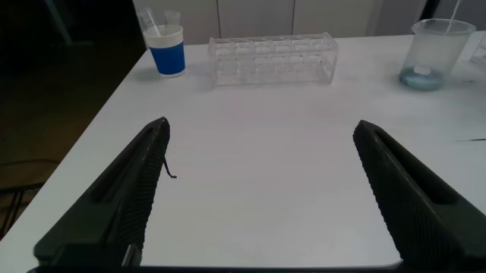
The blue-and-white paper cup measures 0.07m across.
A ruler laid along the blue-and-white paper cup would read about 0.11m.
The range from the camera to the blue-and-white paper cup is 0.48m.
